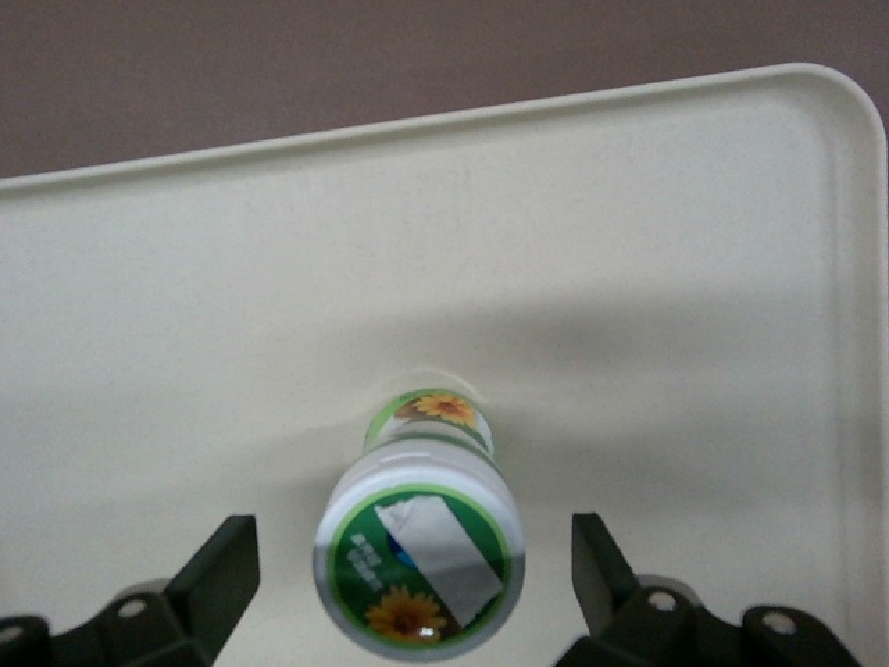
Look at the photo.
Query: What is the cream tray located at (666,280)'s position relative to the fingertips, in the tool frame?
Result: 0.093 meters to the right, 0.067 meters up and 0.063 meters forward to get there.
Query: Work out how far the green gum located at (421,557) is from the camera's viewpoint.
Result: 0.131 meters or so.
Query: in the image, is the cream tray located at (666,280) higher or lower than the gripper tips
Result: The cream tray located at (666,280) is higher in the image.
